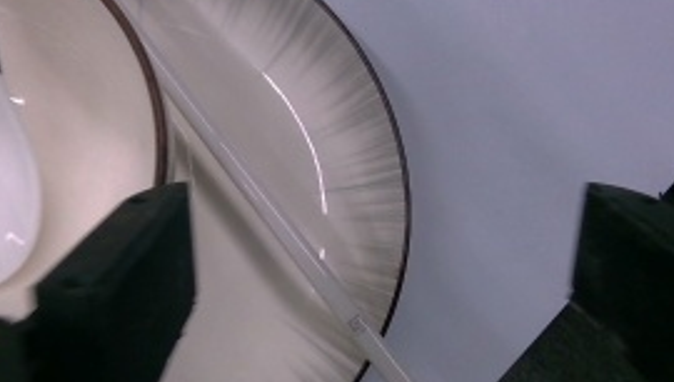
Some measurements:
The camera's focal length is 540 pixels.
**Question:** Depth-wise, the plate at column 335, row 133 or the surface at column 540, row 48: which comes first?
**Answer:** plate at column 335, row 133

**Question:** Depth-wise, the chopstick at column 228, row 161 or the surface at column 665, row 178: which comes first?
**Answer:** chopstick at column 228, row 161

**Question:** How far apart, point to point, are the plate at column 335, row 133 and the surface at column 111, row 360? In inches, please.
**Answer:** 4.9

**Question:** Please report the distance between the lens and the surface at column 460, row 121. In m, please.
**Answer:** 0.206

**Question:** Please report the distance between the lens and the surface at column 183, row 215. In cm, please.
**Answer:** 9.0

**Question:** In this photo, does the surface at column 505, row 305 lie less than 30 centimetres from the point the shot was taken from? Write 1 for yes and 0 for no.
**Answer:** 1

